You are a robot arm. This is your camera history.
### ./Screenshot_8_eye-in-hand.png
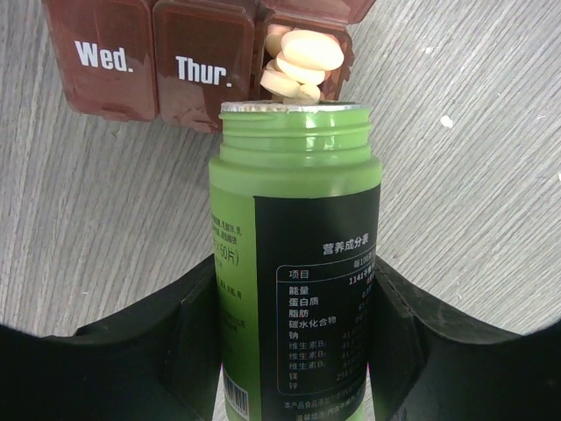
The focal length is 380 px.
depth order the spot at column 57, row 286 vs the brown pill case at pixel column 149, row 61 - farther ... The spot at column 57, row 286.
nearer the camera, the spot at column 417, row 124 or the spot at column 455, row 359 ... The spot at column 455, row 359.
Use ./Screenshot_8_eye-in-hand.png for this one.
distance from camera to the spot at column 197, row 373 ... 0.10 meters.
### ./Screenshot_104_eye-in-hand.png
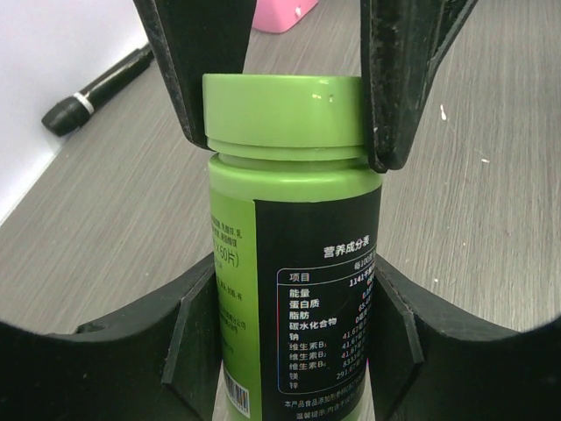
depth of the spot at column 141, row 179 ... 0.53 meters.
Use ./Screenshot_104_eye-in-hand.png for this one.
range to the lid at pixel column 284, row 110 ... 0.08 meters.
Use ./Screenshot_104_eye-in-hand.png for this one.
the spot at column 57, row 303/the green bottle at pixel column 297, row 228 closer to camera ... The green bottle at pixel column 297, row 228.
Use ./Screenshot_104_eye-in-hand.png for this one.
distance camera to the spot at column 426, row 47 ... 0.08 meters.
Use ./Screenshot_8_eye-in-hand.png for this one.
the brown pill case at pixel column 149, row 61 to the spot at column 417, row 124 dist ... 0.10 meters.
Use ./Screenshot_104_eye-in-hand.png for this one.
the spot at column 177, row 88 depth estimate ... 0.10 meters.
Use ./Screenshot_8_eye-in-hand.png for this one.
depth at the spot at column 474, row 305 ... 0.20 meters.
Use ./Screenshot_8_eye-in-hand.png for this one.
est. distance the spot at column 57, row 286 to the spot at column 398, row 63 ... 0.19 meters.
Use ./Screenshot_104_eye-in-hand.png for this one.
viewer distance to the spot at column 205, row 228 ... 0.46 meters.
